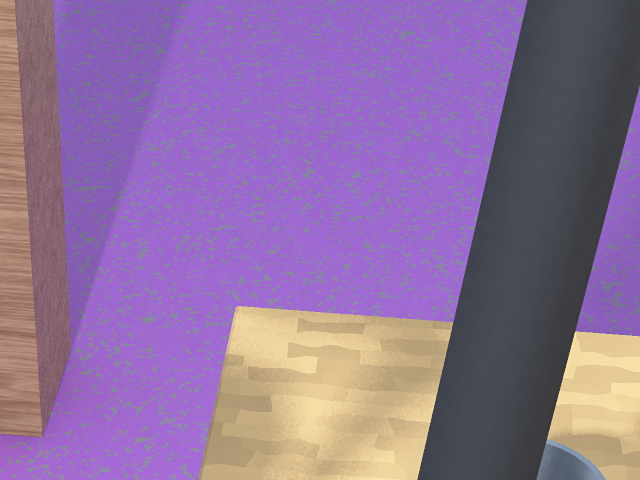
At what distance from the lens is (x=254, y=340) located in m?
1.165

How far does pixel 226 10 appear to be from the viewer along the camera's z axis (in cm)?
346.4

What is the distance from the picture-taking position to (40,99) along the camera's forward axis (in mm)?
2375

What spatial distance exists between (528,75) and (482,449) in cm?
13.2

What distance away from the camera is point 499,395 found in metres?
0.685

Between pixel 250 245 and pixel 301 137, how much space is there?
298 millimetres

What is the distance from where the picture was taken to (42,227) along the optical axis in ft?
8.007

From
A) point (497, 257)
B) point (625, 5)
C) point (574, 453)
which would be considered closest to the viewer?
point (625, 5)

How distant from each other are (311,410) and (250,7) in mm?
2410

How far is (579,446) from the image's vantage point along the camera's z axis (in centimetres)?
109.5

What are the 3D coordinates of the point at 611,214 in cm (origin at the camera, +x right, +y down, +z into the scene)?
(41.4, -3.6, 298.0)

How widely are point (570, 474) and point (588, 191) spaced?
30.1 cm

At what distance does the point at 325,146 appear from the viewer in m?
3.114

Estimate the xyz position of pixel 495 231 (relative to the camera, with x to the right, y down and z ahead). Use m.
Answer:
(0.056, -0.003, 0.665)

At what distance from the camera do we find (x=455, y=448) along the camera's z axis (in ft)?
2.297

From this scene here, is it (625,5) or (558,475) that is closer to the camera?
(625,5)

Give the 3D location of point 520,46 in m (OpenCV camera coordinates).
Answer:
(0.061, -0.059, 0.644)

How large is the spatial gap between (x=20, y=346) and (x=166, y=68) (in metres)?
0.933

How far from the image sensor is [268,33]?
11.160 ft

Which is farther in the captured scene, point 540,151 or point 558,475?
point 558,475

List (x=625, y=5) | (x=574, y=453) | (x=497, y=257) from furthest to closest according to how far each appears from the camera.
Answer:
(x=574, y=453), (x=497, y=257), (x=625, y=5)

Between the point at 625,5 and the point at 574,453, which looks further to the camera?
the point at 574,453

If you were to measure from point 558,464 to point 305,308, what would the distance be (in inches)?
72.72
